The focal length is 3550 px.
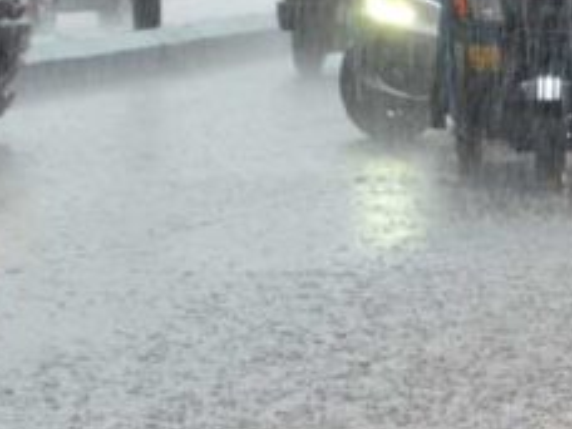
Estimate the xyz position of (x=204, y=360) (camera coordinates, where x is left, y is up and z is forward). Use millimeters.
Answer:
(253, -452, 11051)

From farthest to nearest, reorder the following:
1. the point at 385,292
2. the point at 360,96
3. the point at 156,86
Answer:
the point at 156,86
the point at 360,96
the point at 385,292

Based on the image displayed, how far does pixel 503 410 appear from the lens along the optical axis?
1005cm

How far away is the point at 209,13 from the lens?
115ft

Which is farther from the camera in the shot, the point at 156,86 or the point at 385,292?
the point at 156,86

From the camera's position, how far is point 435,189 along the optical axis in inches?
650

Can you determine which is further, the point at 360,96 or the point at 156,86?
the point at 156,86

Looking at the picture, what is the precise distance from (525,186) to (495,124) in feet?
1.24

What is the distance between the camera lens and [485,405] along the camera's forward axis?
10140 mm

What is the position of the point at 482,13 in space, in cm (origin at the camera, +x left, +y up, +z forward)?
(-95, 97, 1707)

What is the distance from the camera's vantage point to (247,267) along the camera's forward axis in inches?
529

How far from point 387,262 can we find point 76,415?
3.78 meters

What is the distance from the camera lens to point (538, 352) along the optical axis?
11192mm

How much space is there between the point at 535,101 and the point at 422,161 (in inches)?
53.6

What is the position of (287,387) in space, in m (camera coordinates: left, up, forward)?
(0.00, -0.51, 10.49)

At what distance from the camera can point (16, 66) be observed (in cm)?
1928

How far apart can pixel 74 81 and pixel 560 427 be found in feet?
48.5

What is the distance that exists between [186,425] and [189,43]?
17156 mm

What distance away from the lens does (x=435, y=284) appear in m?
12.9

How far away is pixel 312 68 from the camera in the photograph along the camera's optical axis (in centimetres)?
2510

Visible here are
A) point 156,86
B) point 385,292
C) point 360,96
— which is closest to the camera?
point 385,292

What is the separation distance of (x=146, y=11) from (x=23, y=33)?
26.9ft
